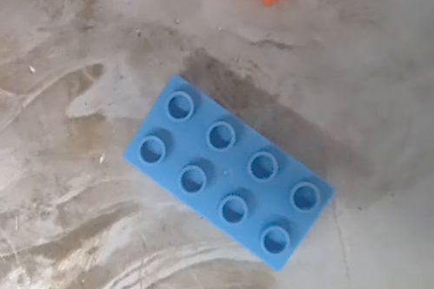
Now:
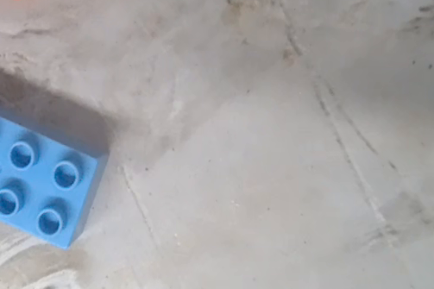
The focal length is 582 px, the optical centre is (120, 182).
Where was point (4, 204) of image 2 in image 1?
[229, 212]
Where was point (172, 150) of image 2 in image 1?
[390, 196]
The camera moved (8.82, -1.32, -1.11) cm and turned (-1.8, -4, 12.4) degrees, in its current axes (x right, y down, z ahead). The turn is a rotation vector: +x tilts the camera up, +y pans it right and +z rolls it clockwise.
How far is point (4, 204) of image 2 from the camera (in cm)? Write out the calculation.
In image 1: (229, 212)
Lens distortion: small
Corrected for the turn = (229, 212) rotated by (1.8, 4, -12.4) degrees = (273, 165)
Parallax in x = 273 - 4 = 269 px
Pixels from centre = 273 - 120 = 153 px
Depth = (focal length * move right - pixels from centre * move ahead) / parallax = (582 * 8.82 - 153 * (-1.11)) / 269 = (5133.24 - (-169.83)) / 269 = 5303.07 / 269 = 19.7 cm
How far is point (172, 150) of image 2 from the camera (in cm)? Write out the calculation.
In image 1: (390, 196)
Lens distortion: small
Corrected for the turn = (390, 196) rotated by (1.8, 4, -12.4) degrees = (436, 113)
Parallax in x = 436 - 172 = 264 px
Pixels from centre = 436 - 120 = 316 px
Depth = (focal length * move right - pixels from centre * move ahead) / parallax = (582 * 8.82 - 316 * (-1.11)) / 264 = (5133.24 - (-350.76)) / 264 = 5484 / 264 = 20.8 cm
